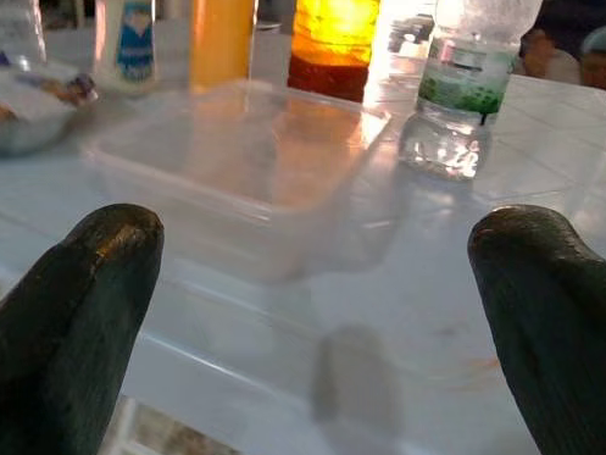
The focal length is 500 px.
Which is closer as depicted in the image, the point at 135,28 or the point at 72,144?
the point at 72,144

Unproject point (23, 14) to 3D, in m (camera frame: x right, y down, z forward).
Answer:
(-0.239, -0.183, 0.397)

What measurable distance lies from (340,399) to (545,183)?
283 millimetres

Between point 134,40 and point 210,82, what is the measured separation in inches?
3.01

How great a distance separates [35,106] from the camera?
275 mm

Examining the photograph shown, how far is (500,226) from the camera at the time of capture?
9.2 centimetres

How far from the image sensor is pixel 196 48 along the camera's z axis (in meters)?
0.39

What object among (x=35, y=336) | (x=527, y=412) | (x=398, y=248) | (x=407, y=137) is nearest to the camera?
(x=35, y=336)

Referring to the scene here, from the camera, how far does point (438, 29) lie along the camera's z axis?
1.103 ft

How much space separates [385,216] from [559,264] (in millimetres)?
206

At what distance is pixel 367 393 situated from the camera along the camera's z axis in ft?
0.56

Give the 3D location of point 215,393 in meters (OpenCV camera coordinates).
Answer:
(-0.031, 0.057, 0.172)

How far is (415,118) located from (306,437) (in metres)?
0.26

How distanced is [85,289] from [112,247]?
1.2cm

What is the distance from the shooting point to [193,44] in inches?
15.57

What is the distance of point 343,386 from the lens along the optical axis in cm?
17.3

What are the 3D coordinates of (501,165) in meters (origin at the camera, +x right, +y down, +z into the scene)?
(0.158, -0.050, 0.399)

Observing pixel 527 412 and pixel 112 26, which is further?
pixel 112 26

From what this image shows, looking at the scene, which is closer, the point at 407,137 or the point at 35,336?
the point at 35,336

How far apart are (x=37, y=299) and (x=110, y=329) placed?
0.01m

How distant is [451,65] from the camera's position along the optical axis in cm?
33.2

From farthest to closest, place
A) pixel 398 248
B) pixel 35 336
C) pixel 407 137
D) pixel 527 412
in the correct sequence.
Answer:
pixel 407 137, pixel 398 248, pixel 527 412, pixel 35 336

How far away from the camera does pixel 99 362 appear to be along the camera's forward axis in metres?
0.07
